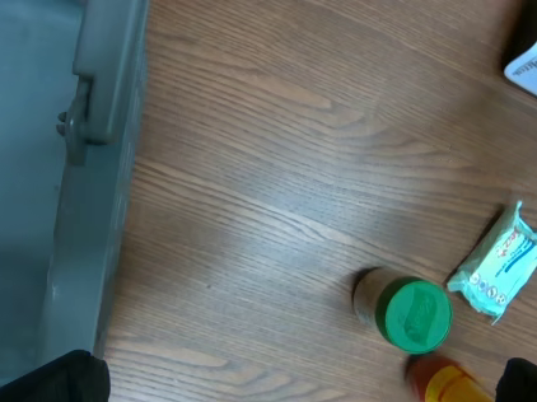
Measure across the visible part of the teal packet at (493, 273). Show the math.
True size ≈ 10.2 cm
Opposite edges: (471, 303), (528, 227)
Size in the image = sqrt((528 - 471)^2 + (303 - 227)^2) = 95 px
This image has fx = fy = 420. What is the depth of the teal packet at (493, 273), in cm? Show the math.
Depth = focal length * true size / size in the image = 420 * 10.2 / 95 = 45.1 cm
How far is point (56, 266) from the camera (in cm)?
22.9
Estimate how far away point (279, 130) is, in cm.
41.7
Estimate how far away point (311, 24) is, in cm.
41.9
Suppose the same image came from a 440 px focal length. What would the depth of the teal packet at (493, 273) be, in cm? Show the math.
Depth = focal length * true size / size in the image = 440 * 10.2 / 95 = 47.2 cm
